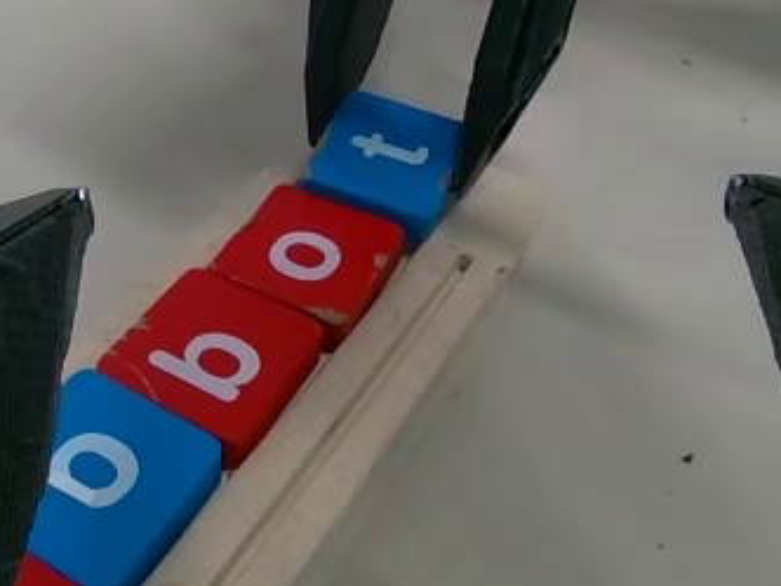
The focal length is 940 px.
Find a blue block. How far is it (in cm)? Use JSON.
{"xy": [132, 474], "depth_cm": 14.6}
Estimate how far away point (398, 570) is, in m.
0.15
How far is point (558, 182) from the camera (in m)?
0.24
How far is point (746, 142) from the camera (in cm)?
25.7
